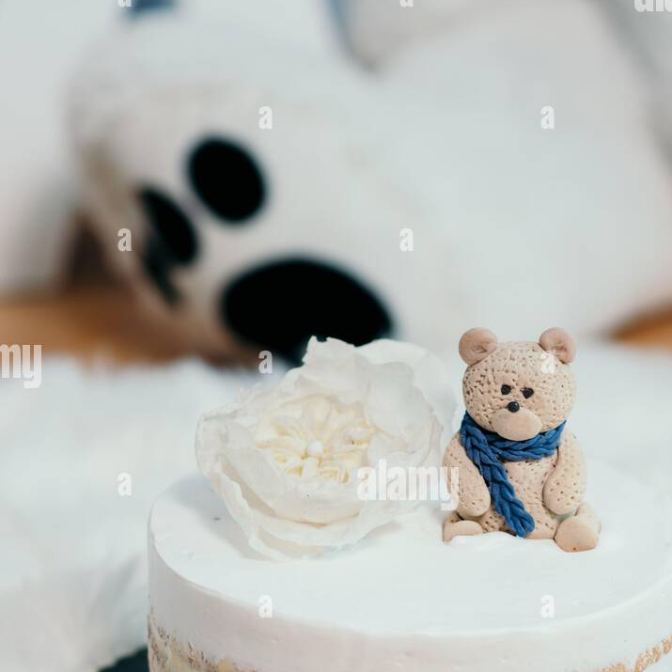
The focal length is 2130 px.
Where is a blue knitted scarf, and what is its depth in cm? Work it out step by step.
Position in the image: (495, 471)
Edge pixels: (468, 412), (525, 536)
Apparent size = sqrt((525 - 468)^2 + (536 - 412)^2) = 136 px
Actual size: about 4.7 cm
Distance = focal length * actual size / apparent size = 2130 * 4.7 / 136 = 73.6 cm
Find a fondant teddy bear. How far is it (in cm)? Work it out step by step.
Position in the image: (519, 442)
Edge pixels: (508, 345), (529, 536)
Apparent size = sqrt((529 - 508)^2 + (536 - 345)^2) = 192 px
Actual size: about 6.6 cm
Distance = focal length * actual size / apparent size = 2130 * 6.6 / 192 = 73.2 cm
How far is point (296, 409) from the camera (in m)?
0.737
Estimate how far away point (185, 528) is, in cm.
75.6
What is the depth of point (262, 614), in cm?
69.6
